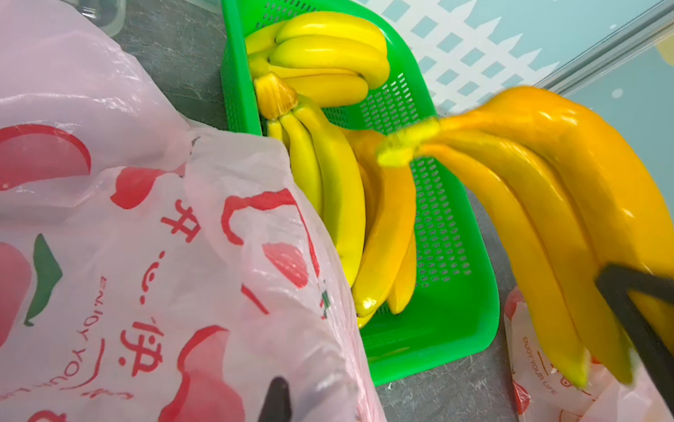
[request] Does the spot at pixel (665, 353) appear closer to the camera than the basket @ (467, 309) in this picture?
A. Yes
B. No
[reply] A
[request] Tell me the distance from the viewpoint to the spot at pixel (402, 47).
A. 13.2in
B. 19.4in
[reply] B
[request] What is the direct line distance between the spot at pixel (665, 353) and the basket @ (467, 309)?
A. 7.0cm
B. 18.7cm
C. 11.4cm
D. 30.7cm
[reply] B
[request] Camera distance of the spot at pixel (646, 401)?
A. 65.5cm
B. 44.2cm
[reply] B
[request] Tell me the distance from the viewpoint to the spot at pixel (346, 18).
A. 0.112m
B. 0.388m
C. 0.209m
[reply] B
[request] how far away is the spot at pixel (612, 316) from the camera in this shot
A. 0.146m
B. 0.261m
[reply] B
